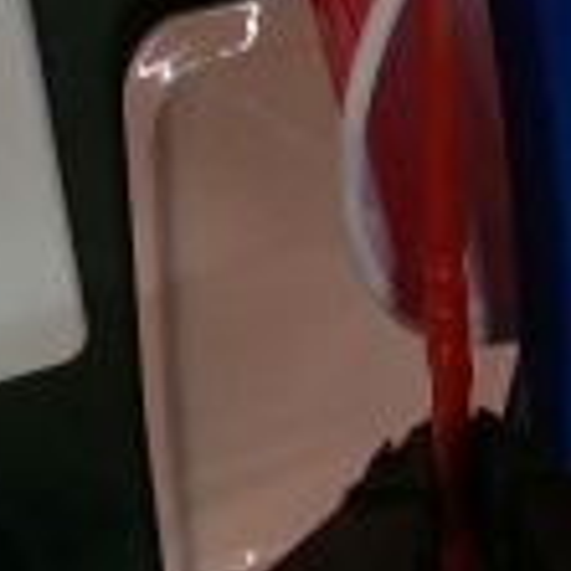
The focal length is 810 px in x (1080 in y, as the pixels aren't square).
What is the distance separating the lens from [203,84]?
0.234m

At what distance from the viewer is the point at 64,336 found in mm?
262

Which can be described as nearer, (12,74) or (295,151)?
(12,74)

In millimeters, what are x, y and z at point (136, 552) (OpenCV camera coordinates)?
(-58, 79, 324)

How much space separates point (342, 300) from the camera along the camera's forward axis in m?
0.293

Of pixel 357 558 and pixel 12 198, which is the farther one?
pixel 12 198

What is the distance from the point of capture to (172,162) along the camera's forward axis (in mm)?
243

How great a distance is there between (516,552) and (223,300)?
18.3 cm

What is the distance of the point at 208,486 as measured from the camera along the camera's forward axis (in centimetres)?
31.7

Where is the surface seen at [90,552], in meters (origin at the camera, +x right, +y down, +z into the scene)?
(-0.073, 0.076, 0.314)

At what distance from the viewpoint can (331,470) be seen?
13.30 inches

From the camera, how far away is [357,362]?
0.311m

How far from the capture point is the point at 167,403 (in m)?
0.285

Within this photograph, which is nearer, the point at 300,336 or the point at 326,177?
the point at 326,177

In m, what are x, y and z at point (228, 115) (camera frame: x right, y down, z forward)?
(-0.015, -0.036, 0.242)

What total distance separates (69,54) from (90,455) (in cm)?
11.3

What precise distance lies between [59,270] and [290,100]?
0.255 feet

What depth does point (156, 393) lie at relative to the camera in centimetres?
28.1

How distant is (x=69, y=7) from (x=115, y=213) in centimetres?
4.9

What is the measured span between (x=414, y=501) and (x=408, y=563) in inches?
0.56

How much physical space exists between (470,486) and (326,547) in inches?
1.17

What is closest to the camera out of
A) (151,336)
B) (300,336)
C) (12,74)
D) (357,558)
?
(357,558)

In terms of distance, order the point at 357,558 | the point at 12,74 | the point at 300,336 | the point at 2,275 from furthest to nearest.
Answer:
the point at 300,336, the point at 2,275, the point at 12,74, the point at 357,558
